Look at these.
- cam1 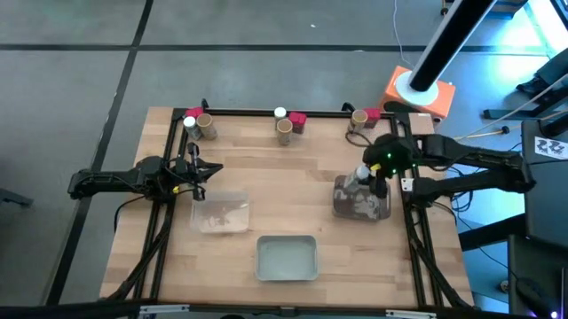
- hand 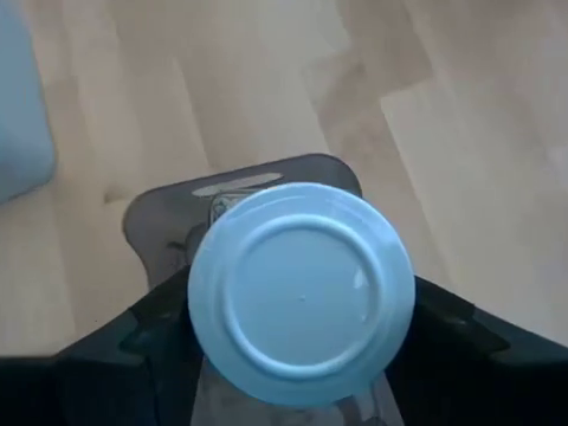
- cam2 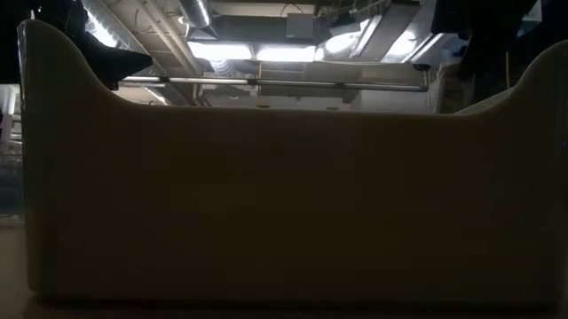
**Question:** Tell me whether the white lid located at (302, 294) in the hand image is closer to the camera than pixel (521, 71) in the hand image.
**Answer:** yes

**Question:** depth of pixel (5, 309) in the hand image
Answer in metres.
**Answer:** approx. 0.306m

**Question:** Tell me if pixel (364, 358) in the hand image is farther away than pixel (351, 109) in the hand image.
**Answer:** no

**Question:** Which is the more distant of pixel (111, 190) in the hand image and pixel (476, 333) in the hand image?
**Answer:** pixel (111, 190) in the hand image

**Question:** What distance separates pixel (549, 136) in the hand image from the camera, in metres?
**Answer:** approx. 0.292m

